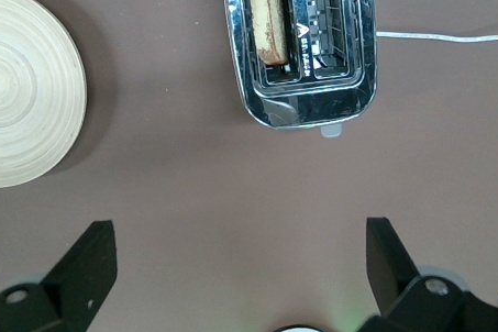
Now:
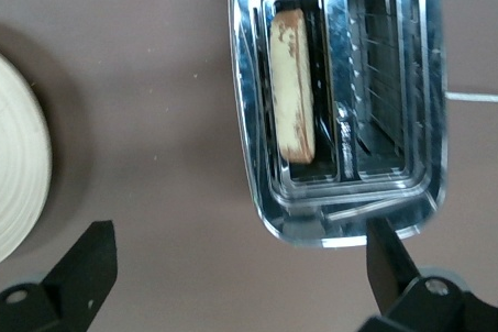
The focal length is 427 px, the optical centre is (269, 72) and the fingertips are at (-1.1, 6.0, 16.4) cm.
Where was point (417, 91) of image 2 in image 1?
[354, 15]
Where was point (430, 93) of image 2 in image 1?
[362, 16]
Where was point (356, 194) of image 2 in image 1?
[313, 87]
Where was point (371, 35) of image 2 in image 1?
out of view
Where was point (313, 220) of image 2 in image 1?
[285, 109]
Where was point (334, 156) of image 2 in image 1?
[297, 64]
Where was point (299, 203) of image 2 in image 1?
[274, 96]
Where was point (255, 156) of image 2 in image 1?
[242, 63]
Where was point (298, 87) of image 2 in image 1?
[267, 6]
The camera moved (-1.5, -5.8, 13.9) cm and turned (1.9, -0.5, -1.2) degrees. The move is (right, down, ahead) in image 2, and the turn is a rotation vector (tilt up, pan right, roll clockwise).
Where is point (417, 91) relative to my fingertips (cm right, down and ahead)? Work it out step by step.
In image 1: (354, 15)
Lens distortion: small
Without the rotation = (354, 15) rotated by (-1.9, 0.5, 1.2) degrees = (359, 31)
Disparity in y = 31 − 91 = -60 px
Pixels from centre = 31 − 72 = -41 px
Depth = (focal length × move down − pixels from centre × move ahead) ÷ disparity = (427 × (-5.8) − (-41) × 13.9) ÷ (-60) = (-2476.6 − (-569.9)) ÷ (-60) = -1906.7 ÷ (-60) = 31.8 cm
Right of the camera = (x − centre x) × depth ÷ focal length = (417 − 269) × 31.8 ÷ 427 = 11.0 cm
Down from the camera = (y − centre y) × depth ÷ focal length = (91 − 72) × 31.8 ÷ 427 = 1.4 cm
Offset = (right, down, depth) − fingertips = (11.0, 1.4, 31.8) − (-1.1, 6.0, 16.4) = (12.1, -4.6, 15.4) cm
Between the fingers? no
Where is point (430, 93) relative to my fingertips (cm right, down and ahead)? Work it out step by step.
In image 1: (362, 16)
Lens distortion: small
Without the rotation = (362, 16) rotated by (-1.9, 0.5, 1.2) degrees = (367, 32)
Disparity in x = 367 − 430 = -63 px
Pixels from centre = 367 − 269 = 98 px
Depth = (focal length × move right − pixels from centre × move ahead) ÷ disparity = (427 × (-1.5) − 98 × 13.9) ÷ (-63) = (-640.5 − 1362.2) ÷ (-63) = -2002.7 ÷ (-63) = 31.8 cm
Right of the camera = (x − centre x) × depth ÷ focal length = (430 − 269) × 31.8 ÷ 427 = 12.0 cm
Down from the camera = (y − centre y) × depth ÷ focal length = (93 − 72) × 31.8 ÷ 427 = 1.6 cm
Offset = (right, down, depth) − fingertips = (12.0, 1.6, 31.8) − (-1.1, 6.0, 16.4) = (13.1, -4.4, 15.4) cm
Between the fingers? no
